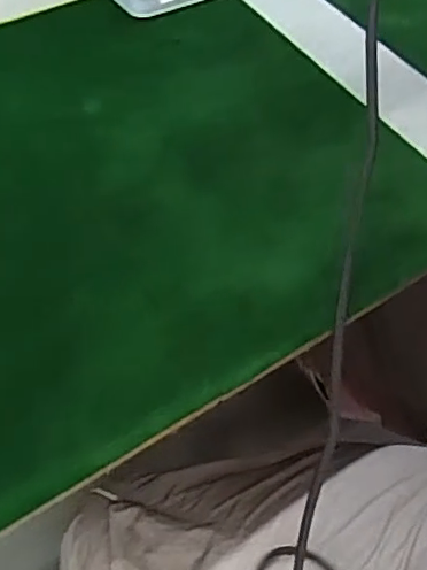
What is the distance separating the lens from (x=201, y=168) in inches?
14.08

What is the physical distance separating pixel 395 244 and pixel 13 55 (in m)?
0.266

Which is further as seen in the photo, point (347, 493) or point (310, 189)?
point (347, 493)

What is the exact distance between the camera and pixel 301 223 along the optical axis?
0.332 meters

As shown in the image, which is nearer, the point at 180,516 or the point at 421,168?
the point at 421,168

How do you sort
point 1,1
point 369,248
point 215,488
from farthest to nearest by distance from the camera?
1. point 215,488
2. point 1,1
3. point 369,248

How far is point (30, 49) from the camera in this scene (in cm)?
41.7

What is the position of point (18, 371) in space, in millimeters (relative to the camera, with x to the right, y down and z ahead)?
(-83, 37, 286)

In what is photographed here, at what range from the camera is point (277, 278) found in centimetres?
31.5

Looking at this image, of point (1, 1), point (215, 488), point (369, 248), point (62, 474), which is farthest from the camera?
point (215, 488)

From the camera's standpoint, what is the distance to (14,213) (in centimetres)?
33.5

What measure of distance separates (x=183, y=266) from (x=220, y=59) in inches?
6.92

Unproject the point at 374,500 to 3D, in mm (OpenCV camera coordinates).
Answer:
(105, 139, 440)

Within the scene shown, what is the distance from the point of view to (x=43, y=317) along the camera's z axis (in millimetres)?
299

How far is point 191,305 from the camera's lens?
1.003 ft

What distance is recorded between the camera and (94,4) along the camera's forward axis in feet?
1.479

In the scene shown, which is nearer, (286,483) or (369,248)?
(369,248)

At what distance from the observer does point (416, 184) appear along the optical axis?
35.5 cm

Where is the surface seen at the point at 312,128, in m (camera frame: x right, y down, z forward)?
(0.058, -0.092, 0.380)

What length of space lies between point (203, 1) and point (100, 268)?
24.1cm

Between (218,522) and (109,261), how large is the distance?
0.237 metres

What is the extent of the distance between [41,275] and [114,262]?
1.35 inches

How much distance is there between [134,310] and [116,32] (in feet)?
0.732
